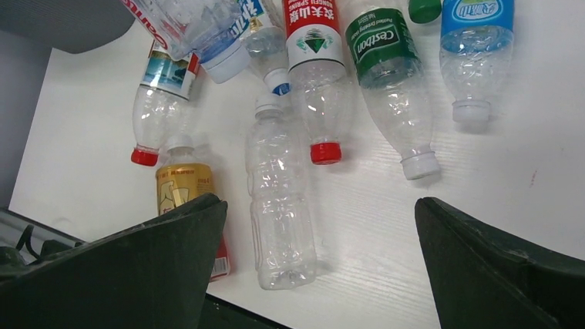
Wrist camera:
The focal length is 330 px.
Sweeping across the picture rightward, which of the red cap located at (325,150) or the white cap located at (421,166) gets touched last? the white cap
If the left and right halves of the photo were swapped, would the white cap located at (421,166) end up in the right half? no
